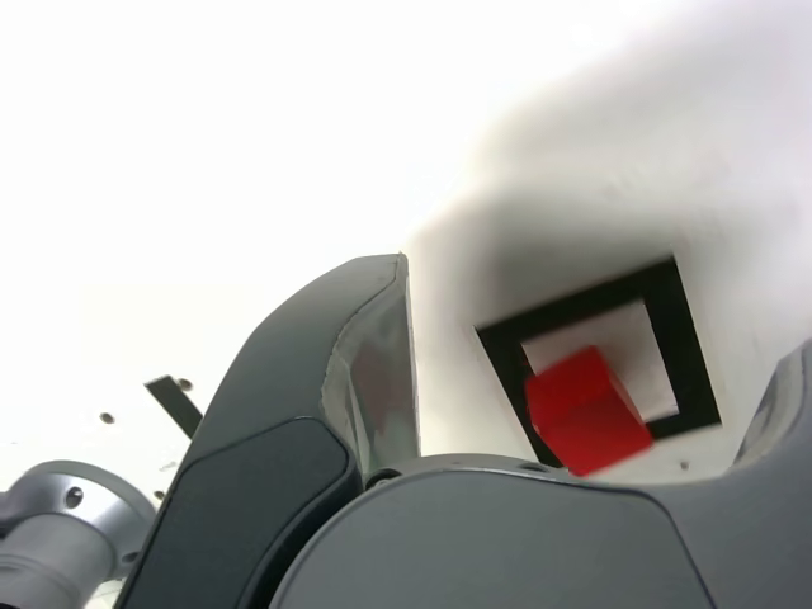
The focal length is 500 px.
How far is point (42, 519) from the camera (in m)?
0.309
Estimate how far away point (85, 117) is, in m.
0.222
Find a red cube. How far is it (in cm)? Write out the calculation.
Pixel: (586, 407)
Endpoints: (553, 364), (613, 464)
Apparent size = √((613 − 553)² + (464 − 364)²) = 117 px
True size ≈ 5.4 cm
Distance from the camera = focal length × true size ÷ apparent size = 500 × 5.4 ÷ 117 = 23.1 cm
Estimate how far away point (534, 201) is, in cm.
21.9
